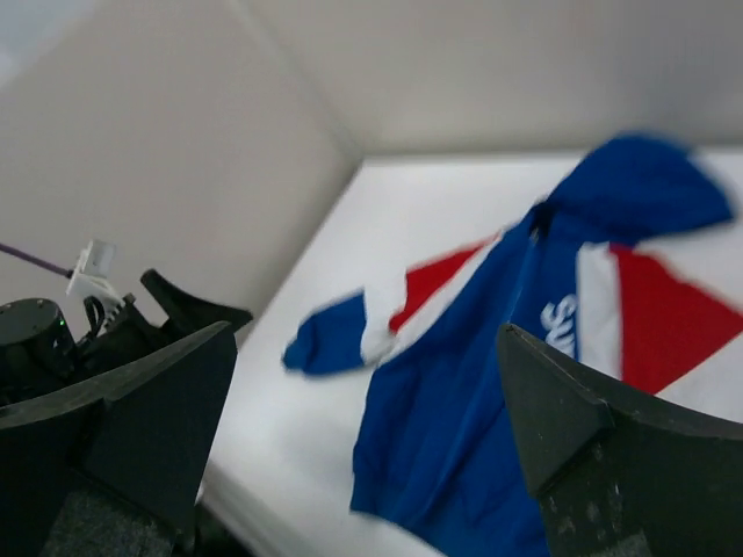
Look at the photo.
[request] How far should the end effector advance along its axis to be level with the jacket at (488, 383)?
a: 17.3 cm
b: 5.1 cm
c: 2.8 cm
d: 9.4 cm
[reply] a: 17.3 cm
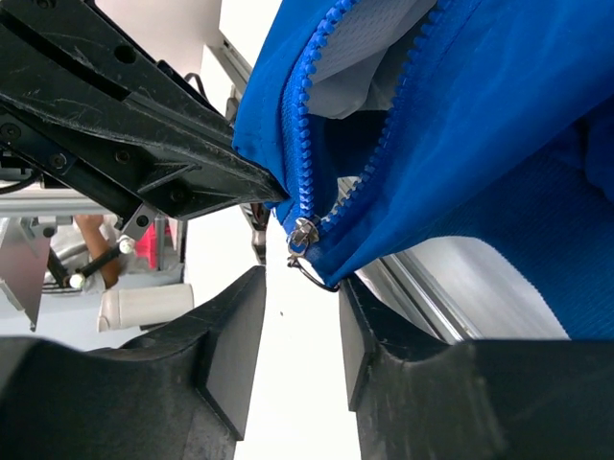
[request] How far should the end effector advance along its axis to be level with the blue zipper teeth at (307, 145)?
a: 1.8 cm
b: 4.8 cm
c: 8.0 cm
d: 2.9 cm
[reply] a: 1.8 cm
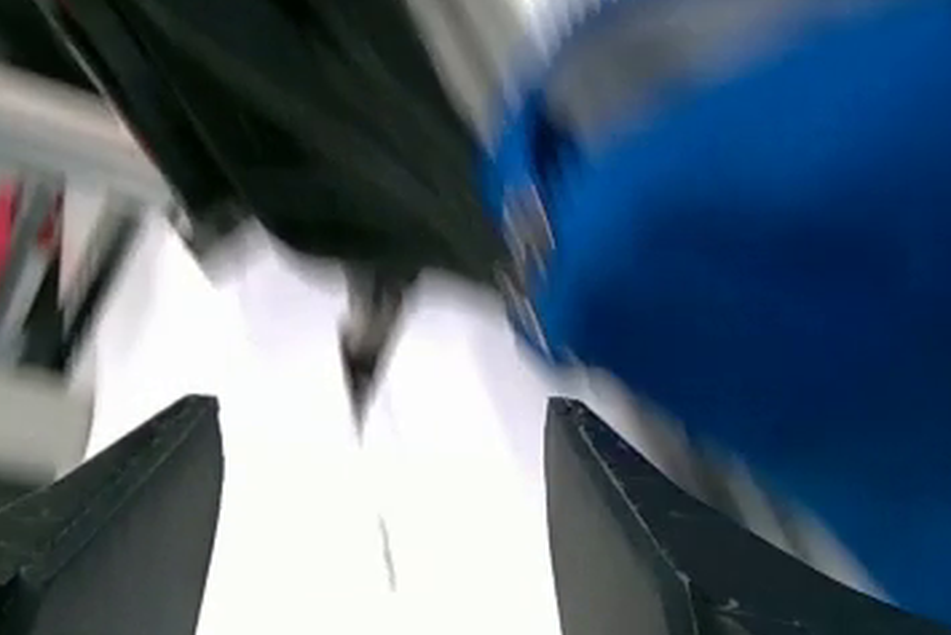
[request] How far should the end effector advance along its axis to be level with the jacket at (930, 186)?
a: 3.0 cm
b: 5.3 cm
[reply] a: 3.0 cm
